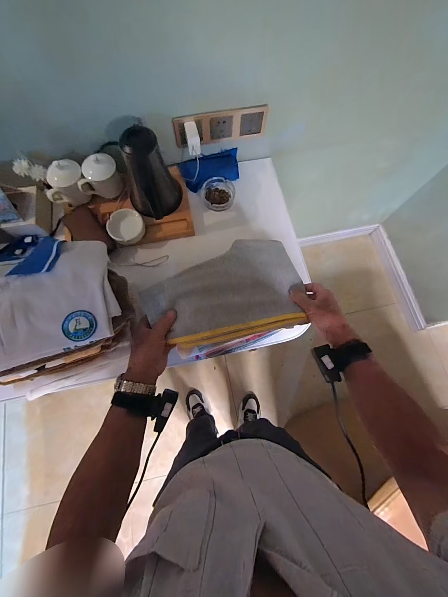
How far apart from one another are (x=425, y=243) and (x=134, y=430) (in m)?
1.67

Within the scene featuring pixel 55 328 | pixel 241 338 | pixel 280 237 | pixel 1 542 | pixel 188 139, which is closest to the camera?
pixel 55 328

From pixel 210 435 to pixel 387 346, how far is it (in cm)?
126.1

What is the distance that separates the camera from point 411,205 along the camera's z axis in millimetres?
1311

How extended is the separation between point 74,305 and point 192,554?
0.38 metres

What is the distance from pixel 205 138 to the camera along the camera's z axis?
2.292ft

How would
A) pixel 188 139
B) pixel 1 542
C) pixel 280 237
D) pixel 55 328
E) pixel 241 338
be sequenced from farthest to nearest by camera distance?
pixel 1 542 → pixel 280 237 → pixel 188 139 → pixel 241 338 → pixel 55 328

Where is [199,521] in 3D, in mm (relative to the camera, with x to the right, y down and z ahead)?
(-25, 225, 246)

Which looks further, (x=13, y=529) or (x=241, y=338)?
(x=13, y=529)

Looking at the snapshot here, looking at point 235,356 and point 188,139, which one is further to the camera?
point 235,356

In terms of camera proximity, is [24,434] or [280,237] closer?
[280,237]

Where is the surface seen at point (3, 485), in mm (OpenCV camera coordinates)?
(-1045, 886, 1155)

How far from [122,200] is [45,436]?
1.26 metres

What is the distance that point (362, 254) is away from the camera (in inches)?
59.11

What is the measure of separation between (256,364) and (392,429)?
1014mm

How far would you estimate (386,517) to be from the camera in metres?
0.50

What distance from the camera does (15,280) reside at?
43.7cm

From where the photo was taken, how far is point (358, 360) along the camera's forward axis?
43.4 centimetres

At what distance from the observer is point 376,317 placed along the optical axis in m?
1.47

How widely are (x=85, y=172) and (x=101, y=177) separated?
4.1 centimetres

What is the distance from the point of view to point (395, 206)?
134.0cm

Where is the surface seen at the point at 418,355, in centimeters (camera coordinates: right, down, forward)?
(110.5, 32.2, 138.7)

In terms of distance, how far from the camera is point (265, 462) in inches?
13.34
